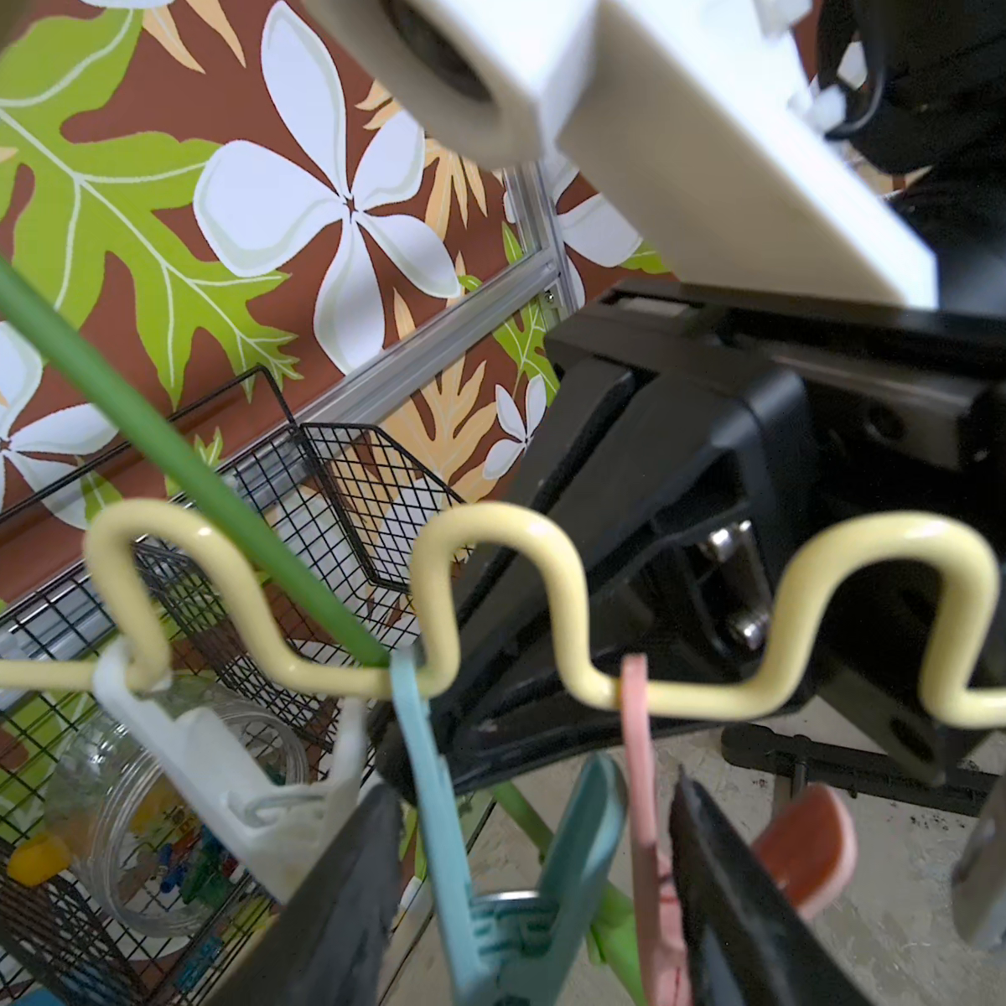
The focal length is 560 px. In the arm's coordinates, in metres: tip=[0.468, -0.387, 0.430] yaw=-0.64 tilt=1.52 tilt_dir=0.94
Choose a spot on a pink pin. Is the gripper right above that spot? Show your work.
Pink pin: pixel (639, 785)
Spot straight below the gripper: (553, 838)
Gap right in the image ≈ 0.019 m
Gap up in the image ≈ -0.005 m, ignoring height (the point only appears above the landing spot because of the viewpoint)
Image right, in the arm's axes = (cos(yaw), sin(yaw)) = (cos(-0.64), sin(-0.64)) = (0.802, -0.597)
Image up, in the arm's axes = (-sin(yaw), cos(yaw)) = (0.597, 0.802)
Move = gap right * image right + gap up * image up = 0.019 * (0.802, -0.597) + (-0.005) * (0.597, 0.802) = (0.012, -0.015) m
Target = tip + move = (0.468, -0.387) + (0.012, -0.015) = (0.480, -0.402) m
Distance to move = sqrt(0.012^2 + (-0.015)^2) = 0.019 m
Lined up (within 0.02 m)? 0.019 < 0.02, so yes
